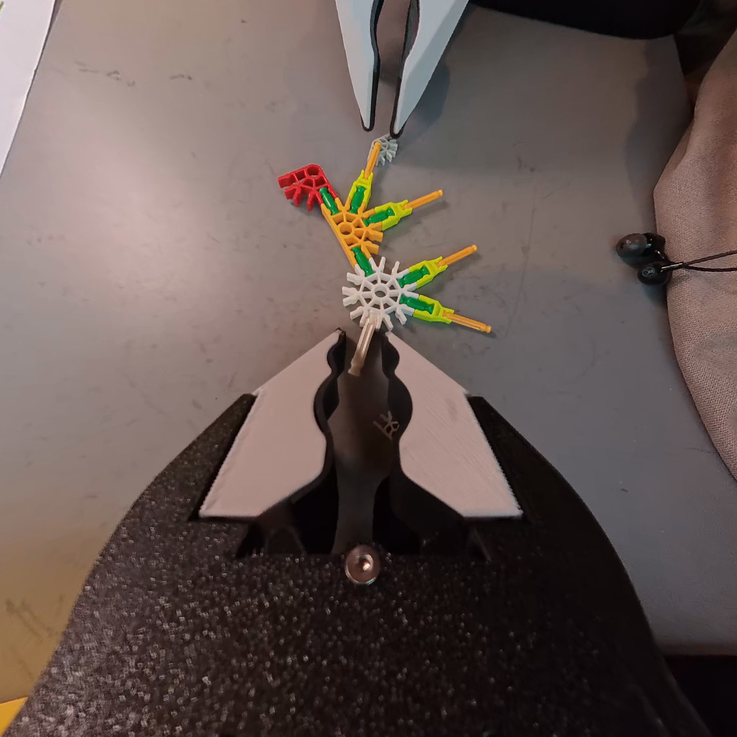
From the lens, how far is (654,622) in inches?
5.32

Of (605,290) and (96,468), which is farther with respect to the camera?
(605,290)

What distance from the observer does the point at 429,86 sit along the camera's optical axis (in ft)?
0.624

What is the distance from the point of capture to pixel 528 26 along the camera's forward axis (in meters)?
0.204

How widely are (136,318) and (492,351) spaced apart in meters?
0.178

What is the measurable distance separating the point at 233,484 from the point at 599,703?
0.068 meters

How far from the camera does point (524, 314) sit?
6.42 inches

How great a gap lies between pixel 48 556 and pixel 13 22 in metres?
0.299

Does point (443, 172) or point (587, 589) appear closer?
point (587, 589)

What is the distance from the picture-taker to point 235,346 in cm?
15.2

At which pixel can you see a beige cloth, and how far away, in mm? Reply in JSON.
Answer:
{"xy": [702, 279], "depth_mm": 150}

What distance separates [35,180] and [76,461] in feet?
0.493

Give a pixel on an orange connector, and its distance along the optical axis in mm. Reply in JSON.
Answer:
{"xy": [353, 229], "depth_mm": 160}

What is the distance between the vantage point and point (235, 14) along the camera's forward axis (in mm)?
194

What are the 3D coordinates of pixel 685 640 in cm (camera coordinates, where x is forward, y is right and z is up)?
(13.4, 13.8, -11.8)

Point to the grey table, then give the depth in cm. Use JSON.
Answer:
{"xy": [159, 279], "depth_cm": 15.6}

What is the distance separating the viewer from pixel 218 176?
17.0 centimetres

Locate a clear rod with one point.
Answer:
[362, 351]

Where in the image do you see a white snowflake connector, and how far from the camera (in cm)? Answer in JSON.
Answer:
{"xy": [377, 293], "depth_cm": 16.0}

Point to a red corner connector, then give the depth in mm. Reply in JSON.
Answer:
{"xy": [305, 185], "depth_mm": 163}

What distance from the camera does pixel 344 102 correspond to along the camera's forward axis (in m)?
0.185

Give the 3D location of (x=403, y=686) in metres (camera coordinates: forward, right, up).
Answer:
(0.040, 0.004, -0.041)

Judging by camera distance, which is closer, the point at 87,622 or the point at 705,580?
the point at 87,622
